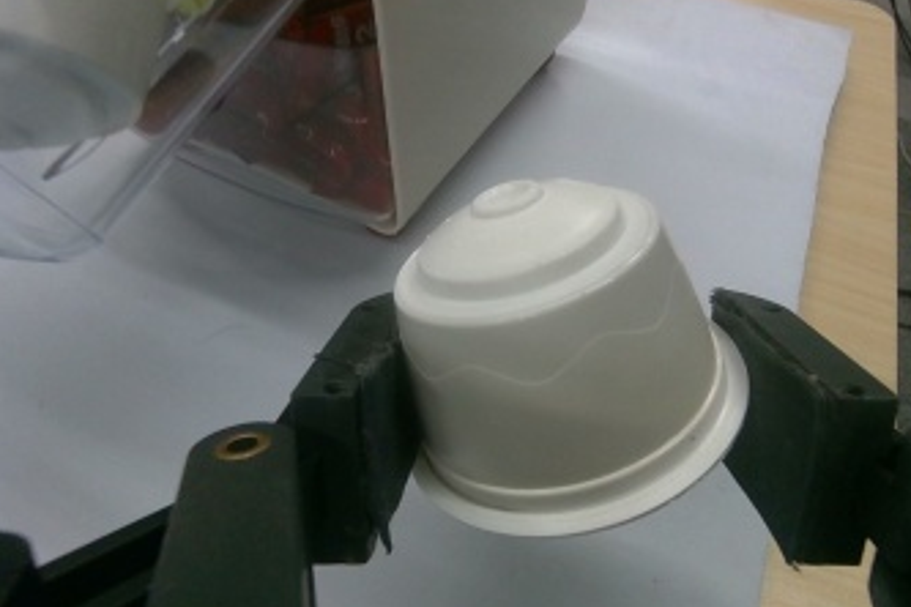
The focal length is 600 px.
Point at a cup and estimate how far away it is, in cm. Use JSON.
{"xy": [578, 373], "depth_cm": 7.2}
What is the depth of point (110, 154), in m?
0.10
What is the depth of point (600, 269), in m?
0.07
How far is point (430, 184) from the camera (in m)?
0.20
